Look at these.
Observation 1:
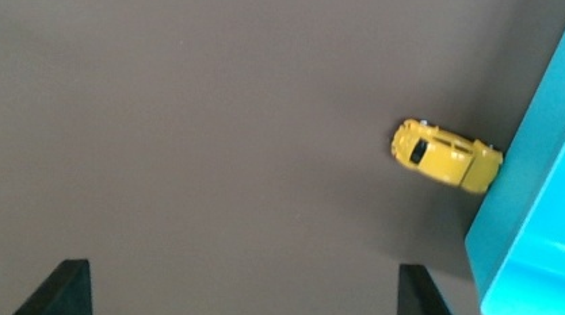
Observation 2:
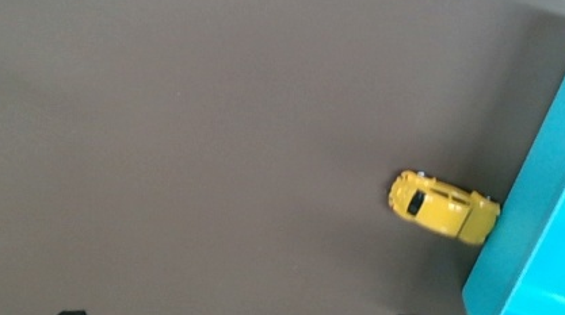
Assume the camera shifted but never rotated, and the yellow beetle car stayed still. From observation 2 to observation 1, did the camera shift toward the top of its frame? no
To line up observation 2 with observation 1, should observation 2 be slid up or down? up
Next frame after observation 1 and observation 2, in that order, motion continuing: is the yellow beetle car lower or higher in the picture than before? lower
